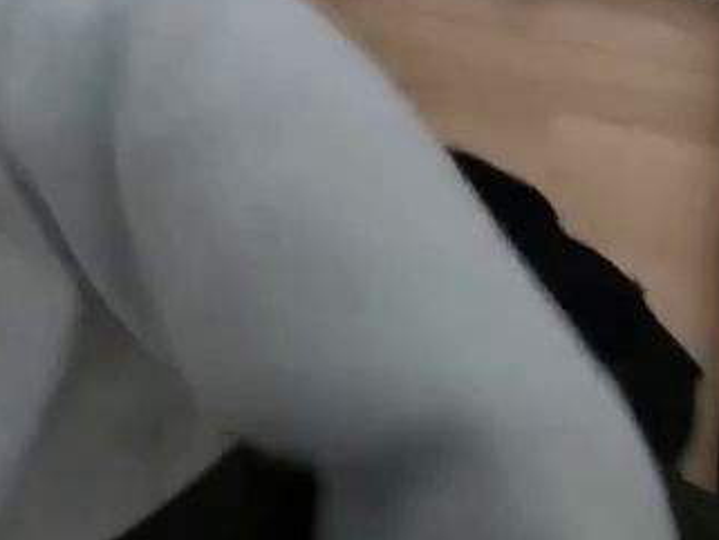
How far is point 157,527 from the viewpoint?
6.5 cm

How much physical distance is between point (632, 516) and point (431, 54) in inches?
8.66

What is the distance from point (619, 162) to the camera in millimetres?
258

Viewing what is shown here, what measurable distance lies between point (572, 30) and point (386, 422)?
0.770ft

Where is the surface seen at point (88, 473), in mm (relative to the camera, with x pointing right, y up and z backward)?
(-74, -55, -193)

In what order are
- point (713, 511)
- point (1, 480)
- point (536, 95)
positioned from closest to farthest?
point (713, 511), point (1, 480), point (536, 95)

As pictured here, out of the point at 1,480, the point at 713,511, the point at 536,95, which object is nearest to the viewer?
the point at 713,511

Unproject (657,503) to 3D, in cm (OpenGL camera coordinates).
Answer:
(2.9, -2.3, -7.1)

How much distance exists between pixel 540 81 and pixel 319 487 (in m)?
0.217

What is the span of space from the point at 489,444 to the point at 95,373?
14.9cm

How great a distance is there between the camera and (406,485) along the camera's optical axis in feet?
0.243

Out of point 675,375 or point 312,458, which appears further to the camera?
point 675,375

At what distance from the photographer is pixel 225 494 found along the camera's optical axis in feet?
0.237

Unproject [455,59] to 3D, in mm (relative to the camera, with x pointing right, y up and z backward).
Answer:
(35, 76, -265)

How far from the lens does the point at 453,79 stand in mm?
263

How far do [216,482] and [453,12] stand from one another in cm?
23.3

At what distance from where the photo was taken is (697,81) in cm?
27.0

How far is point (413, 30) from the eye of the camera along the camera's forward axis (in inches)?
10.50

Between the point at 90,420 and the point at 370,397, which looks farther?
the point at 90,420

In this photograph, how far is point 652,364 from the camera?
9.06 inches

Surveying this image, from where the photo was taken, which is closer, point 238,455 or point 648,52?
point 238,455

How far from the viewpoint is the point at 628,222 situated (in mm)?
252
